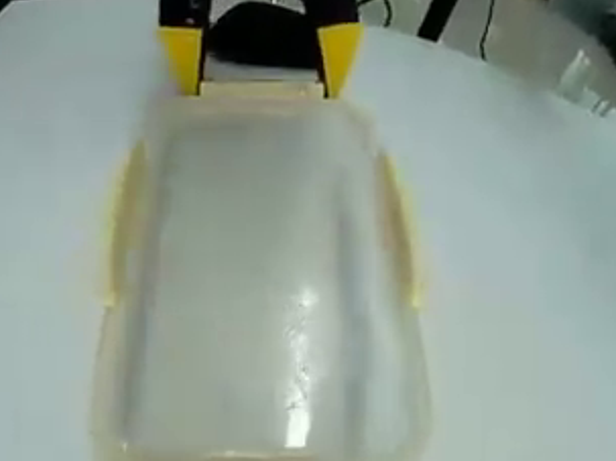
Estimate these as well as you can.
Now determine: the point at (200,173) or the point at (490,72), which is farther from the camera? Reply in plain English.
Looking at the point at (200,173) and the point at (490,72), the one further back is the point at (490,72).
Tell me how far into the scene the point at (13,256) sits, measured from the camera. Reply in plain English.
The point at (13,256) lies at roughly 18.2 centimetres from the camera.
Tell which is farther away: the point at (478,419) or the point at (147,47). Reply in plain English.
Between the point at (478,419) and the point at (147,47), the more distant from the lens is the point at (147,47).
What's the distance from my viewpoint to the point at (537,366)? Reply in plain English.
In camera coordinates, the point at (537,366) has a depth of 22.4 centimetres.
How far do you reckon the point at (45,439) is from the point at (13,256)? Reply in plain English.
The real-world distance between the point at (45,439) and the point at (13,256) is approximately 9.6 centimetres.
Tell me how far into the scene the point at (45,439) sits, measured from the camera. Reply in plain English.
The point at (45,439) has a depth from the camera of 14.1 centimetres.
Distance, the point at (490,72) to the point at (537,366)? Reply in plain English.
Between the point at (490,72) and the point at (537,366), the distance is 31.4 centimetres.
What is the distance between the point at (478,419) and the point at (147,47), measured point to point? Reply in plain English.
The point at (478,419) and the point at (147,47) are 33.8 centimetres apart.
